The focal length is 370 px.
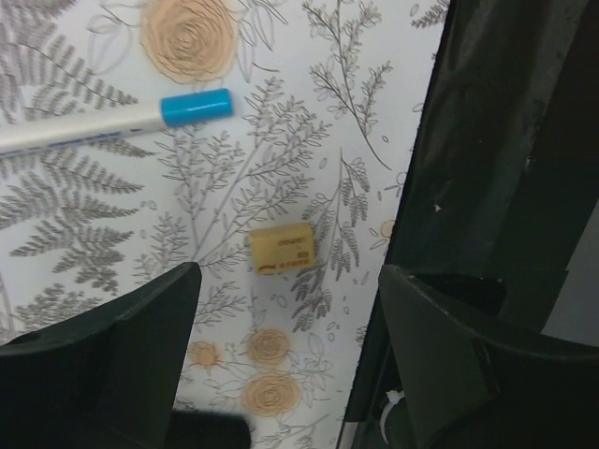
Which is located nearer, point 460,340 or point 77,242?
point 460,340

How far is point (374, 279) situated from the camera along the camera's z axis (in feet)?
0.71

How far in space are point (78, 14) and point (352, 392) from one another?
0.26 m

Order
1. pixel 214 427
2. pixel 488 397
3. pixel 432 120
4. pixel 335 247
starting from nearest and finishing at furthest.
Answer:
pixel 488 397
pixel 432 120
pixel 335 247
pixel 214 427

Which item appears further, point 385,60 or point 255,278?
point 255,278

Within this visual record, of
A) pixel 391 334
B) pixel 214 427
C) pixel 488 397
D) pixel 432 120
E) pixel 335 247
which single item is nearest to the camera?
pixel 488 397

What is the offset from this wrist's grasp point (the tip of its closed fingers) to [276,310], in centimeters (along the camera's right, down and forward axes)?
(-0.8, 3.1, 6.8)

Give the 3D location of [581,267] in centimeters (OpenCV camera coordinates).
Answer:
(18.8, 2.5, 23.5)

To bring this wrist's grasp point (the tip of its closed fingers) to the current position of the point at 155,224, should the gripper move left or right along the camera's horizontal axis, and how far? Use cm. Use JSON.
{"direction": "left", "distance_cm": 6.9}

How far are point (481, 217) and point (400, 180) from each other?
0.06 meters

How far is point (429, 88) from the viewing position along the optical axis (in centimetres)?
17.8

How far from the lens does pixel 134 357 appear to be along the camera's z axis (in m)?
0.09

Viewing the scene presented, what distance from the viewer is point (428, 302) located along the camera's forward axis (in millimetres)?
100

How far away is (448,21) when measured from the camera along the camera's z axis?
0.17m

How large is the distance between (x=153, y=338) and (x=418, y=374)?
76 mm

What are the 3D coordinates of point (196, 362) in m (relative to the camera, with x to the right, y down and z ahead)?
(-0.059, 0.083, 0.225)

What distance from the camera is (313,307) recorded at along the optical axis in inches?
8.67

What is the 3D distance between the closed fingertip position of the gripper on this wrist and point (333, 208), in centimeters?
6.0

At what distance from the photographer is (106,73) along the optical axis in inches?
6.23

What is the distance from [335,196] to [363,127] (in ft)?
0.12

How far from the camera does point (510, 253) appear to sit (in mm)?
224

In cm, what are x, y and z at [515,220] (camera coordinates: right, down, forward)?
(13.2, -0.4, 21.5)

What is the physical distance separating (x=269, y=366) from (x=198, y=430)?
6.1 centimetres

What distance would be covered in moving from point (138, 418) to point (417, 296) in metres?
0.08

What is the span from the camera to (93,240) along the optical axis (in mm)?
187

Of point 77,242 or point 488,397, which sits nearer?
point 488,397

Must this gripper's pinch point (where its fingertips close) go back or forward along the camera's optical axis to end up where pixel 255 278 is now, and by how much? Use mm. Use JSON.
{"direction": "forward", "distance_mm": 58}
